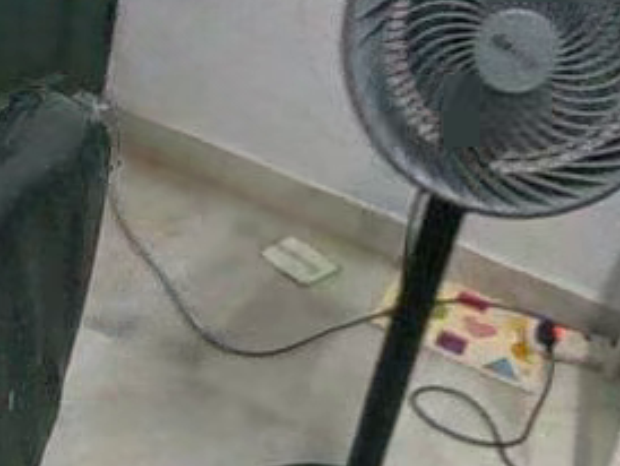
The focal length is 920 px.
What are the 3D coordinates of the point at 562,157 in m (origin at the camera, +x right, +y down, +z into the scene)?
(0.187, -0.057, 0.675)

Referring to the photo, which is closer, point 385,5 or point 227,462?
point 385,5

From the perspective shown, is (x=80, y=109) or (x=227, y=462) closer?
(x=80, y=109)

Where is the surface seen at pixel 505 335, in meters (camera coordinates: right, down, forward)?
(0.308, 0.158, 1.472)

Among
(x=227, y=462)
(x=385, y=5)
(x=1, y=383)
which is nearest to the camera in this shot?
(x=1, y=383)

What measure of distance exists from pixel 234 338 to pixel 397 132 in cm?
70.8

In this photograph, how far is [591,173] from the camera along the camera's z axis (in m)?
0.670

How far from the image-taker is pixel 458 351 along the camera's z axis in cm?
141.4

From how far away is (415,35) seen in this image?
0.659 m

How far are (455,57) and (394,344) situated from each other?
32.4 cm

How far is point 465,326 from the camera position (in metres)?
1.471

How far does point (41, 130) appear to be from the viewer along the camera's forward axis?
3.19 inches

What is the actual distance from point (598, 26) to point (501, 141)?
0.110 m

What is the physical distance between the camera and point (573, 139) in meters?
0.669

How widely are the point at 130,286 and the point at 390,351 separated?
23.54 inches

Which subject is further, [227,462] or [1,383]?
[227,462]

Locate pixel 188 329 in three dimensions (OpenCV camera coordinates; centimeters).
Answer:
(-17.1, 13.2, 133.3)

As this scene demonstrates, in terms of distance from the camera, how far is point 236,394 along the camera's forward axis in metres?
1.242

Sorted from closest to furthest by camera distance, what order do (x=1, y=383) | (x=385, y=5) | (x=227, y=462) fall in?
(x=1, y=383) < (x=385, y=5) < (x=227, y=462)

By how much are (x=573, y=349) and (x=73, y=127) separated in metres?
1.470

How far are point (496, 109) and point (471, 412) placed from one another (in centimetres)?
73.6

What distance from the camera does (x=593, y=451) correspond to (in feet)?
4.283

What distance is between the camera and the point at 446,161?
2.268ft
